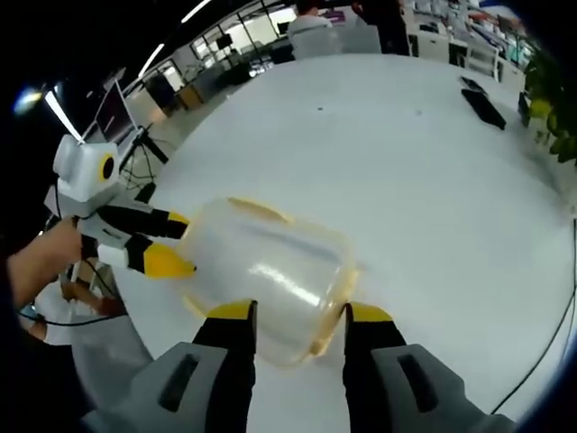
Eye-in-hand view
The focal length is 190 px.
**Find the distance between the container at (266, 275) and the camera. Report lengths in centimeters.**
21.2

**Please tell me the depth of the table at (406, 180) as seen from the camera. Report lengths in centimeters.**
21.4

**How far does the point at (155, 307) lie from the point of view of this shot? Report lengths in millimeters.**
242

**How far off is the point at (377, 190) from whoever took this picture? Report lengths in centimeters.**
22.1

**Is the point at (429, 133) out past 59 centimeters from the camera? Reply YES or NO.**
NO

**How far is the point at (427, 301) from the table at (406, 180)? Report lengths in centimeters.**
14.9

